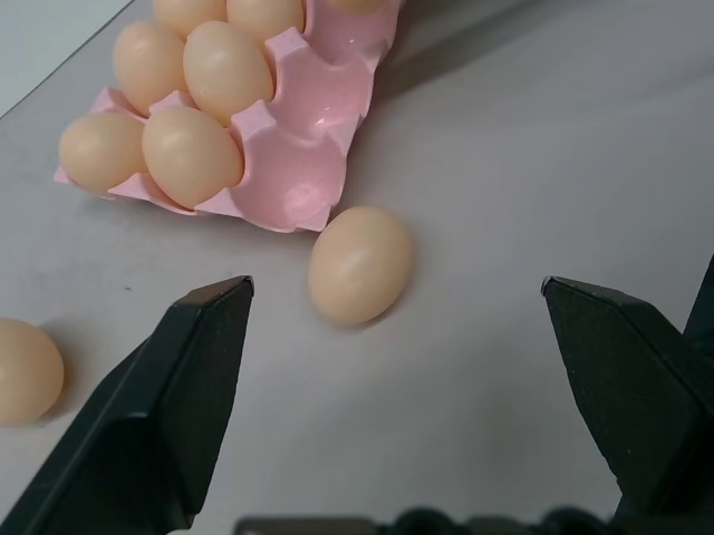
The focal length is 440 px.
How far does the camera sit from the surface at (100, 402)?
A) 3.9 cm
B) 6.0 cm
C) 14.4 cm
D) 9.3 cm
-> B
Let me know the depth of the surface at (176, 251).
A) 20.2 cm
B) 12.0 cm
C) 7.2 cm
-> A
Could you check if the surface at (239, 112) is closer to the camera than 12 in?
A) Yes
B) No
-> A
